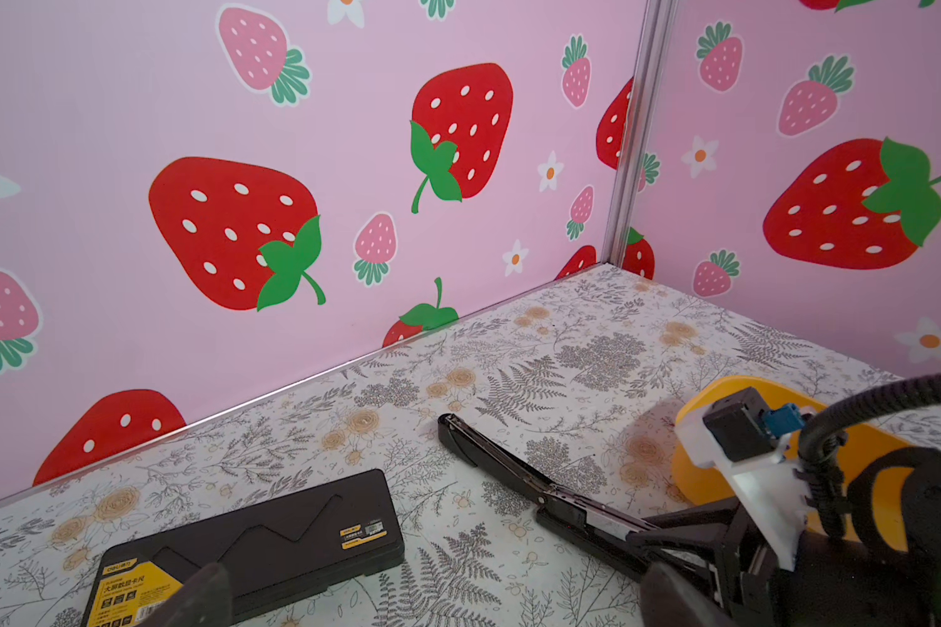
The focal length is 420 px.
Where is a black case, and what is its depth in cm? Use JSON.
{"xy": [278, 542], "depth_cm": 36.6}
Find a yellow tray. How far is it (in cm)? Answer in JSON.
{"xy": [703, 485], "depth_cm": 38.5}
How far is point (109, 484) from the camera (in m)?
0.45
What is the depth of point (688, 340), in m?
0.64
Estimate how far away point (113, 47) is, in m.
0.38
